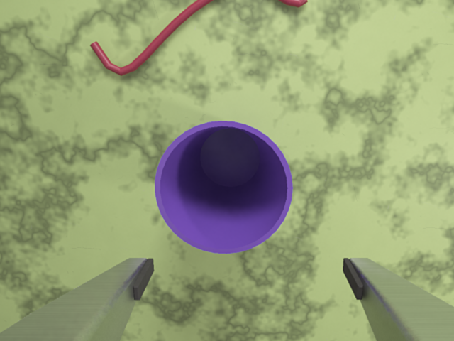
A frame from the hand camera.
(1) I want to know the distance between the gripper fingertips and the cup at pixel (x=223, y=187).
Solution: about 0.169 m
(2) TCP to the surface at (x=68, y=14), side/vertical/depth components?
Solution: 0.134 m left, 0.110 m up, 0.175 m forward
(3) In a straight line, how far is the surface at (x=221, y=278) from the fingertips?
Solution: about 0.203 m
